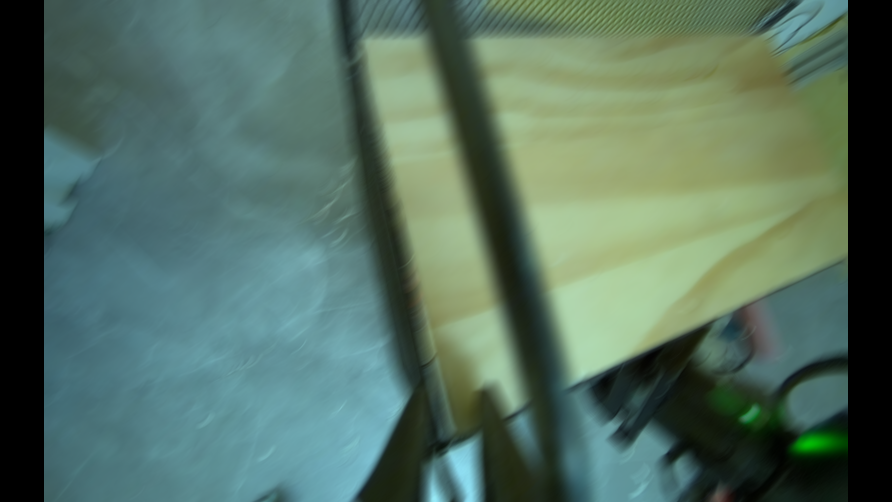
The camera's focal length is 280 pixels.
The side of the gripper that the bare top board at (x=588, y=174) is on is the right.
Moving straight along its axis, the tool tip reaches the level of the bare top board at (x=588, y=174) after 2.6 inches.
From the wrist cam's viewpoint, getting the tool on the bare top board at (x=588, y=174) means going up.
